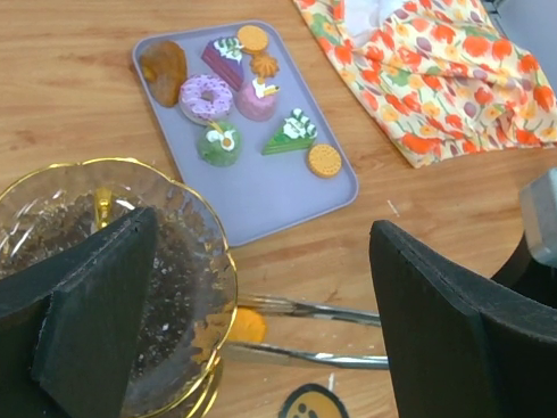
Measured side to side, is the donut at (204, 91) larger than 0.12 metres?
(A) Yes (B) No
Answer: B
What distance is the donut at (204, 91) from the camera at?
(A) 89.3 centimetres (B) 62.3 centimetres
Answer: B
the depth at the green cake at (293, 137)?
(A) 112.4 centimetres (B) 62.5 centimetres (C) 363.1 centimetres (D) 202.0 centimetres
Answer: B
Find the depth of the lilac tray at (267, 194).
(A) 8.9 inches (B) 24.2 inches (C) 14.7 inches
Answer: B
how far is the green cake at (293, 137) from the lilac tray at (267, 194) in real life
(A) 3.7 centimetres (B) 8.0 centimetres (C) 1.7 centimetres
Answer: B
